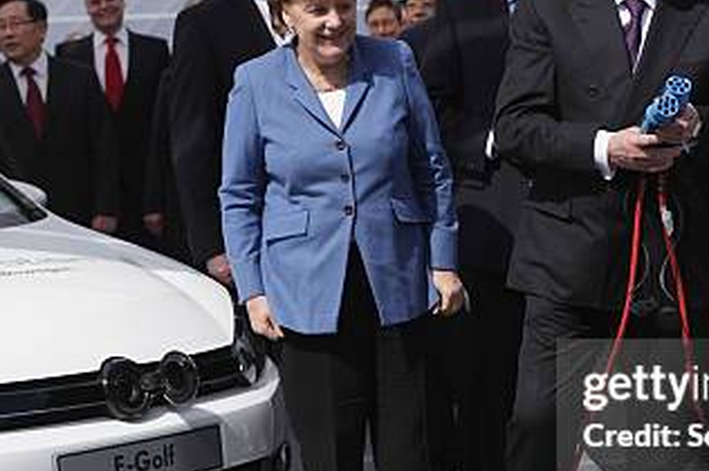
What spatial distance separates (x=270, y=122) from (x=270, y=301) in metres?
0.51

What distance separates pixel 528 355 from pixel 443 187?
603 mm

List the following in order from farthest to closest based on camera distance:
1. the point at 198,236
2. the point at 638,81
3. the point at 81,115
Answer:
the point at 81,115 → the point at 198,236 → the point at 638,81

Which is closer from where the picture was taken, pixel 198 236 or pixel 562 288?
pixel 562 288

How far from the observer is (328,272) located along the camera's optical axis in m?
4.94

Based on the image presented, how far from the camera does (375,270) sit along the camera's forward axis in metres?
4.98

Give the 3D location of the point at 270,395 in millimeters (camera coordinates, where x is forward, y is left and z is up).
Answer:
(5305, 253, -483)

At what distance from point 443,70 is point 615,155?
1.22 m

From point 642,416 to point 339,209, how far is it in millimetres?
1021

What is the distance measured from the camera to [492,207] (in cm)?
548

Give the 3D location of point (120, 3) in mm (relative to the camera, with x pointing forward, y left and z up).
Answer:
(10274, 1357, 1345)

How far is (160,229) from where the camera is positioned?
27.4 ft

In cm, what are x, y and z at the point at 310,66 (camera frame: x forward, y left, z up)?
(508, 13, 49)

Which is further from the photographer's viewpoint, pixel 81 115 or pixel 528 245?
pixel 81 115

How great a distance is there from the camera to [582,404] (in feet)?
15.5

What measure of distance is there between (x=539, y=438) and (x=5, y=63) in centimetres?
471

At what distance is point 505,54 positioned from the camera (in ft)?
17.2

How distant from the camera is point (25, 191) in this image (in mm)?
6350

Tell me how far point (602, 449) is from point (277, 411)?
1.01 metres

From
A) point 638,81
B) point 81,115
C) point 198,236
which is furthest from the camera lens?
point 81,115

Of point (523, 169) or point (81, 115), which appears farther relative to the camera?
point (81, 115)

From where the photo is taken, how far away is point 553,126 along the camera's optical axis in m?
4.59

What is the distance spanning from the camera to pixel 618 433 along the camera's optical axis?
4818 mm
